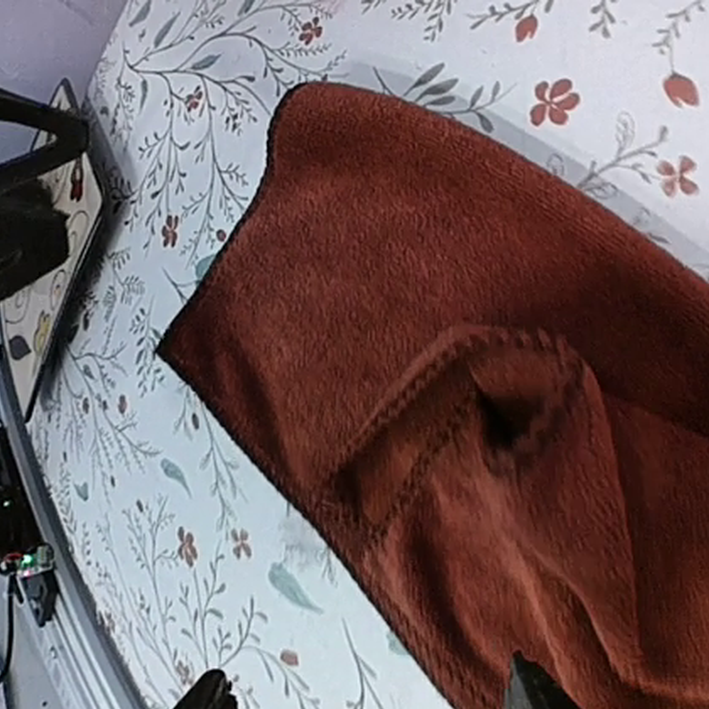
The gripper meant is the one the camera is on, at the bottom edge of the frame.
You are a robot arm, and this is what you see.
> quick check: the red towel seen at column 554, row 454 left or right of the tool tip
I'm going with right.
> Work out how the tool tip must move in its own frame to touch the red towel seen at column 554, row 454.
It's 32 millimetres to the right, 38 millimetres up and 20 millimetres forward.
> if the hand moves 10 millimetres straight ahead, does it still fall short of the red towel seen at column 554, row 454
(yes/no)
Yes.
